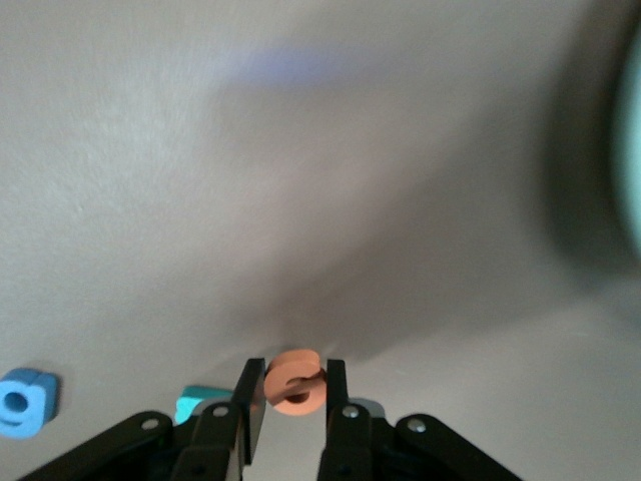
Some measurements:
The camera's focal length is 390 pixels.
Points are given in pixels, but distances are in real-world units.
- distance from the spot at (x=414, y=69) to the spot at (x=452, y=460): 126 mm
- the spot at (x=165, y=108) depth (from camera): 142 mm
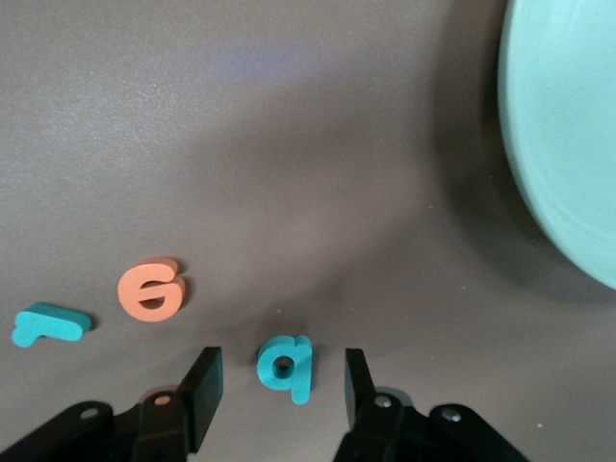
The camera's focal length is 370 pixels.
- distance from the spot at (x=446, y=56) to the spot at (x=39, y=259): 183 mm
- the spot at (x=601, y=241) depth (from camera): 161 mm
